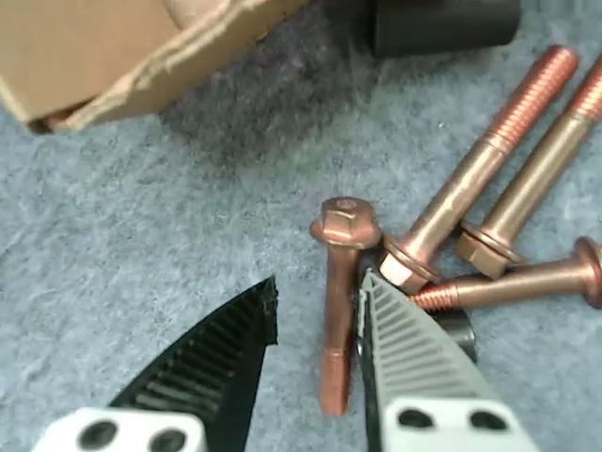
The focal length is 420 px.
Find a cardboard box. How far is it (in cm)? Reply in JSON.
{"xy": [87, 63], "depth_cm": 8.7}
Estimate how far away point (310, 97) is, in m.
0.120
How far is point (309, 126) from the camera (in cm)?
12.3
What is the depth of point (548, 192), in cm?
12.3
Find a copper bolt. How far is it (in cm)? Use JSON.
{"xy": [404, 266], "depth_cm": 11.7}
